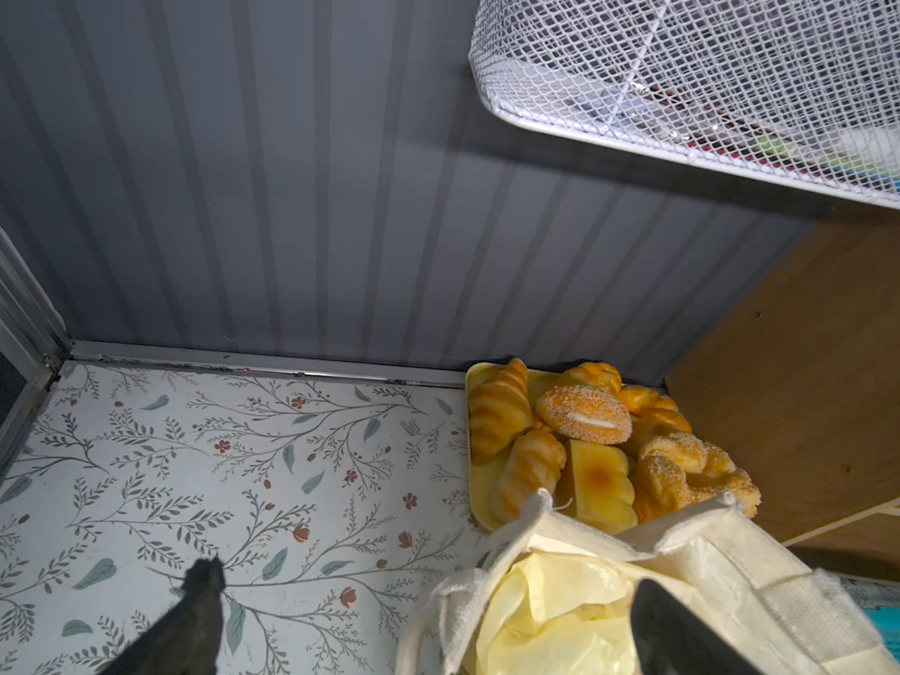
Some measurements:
Straight-line range from the fingertips to the yellow tray at pixel (479, 485): 0.394 m.
